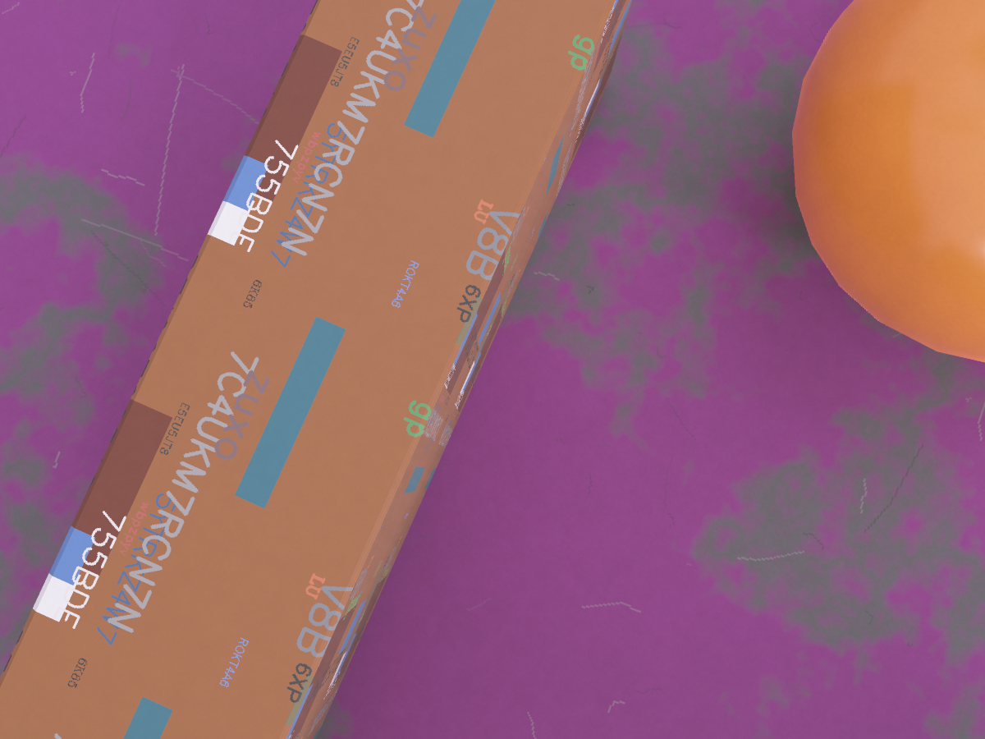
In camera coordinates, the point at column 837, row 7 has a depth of 10.6 inches.
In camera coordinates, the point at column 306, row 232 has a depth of 6.9 inches.
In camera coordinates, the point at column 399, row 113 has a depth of 6.9 inches.
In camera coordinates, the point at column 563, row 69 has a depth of 7.0 inches.
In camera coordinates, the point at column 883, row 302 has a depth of 8.7 inches.
